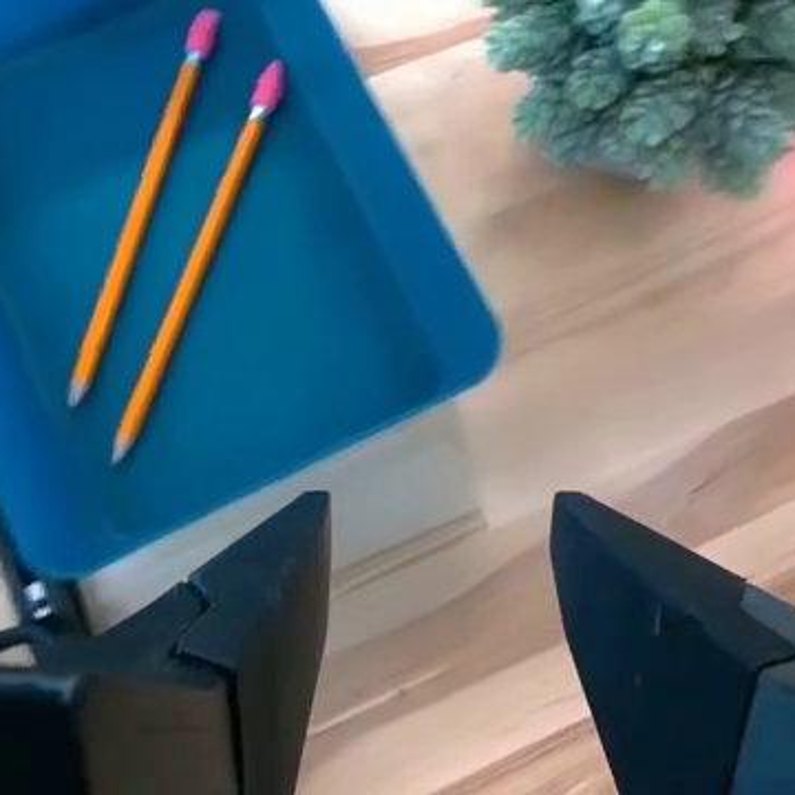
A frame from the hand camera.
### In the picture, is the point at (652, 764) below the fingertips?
Yes.

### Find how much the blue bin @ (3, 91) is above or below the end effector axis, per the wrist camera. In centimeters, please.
8.0 centimetres up in the wrist view.

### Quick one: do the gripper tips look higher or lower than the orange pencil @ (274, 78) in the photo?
In the photo, the gripper tips appear lower than the orange pencil @ (274, 78).

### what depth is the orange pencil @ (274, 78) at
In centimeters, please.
It's roughly 33.6 centimetres from the lens.

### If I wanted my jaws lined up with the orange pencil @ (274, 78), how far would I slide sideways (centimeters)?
Roughly 6.5 centimetres left.

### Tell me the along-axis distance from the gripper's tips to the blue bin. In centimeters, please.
27.1 centimetres ahead.

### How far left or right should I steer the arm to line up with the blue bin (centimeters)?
It comes to 19.5 centimetres left.

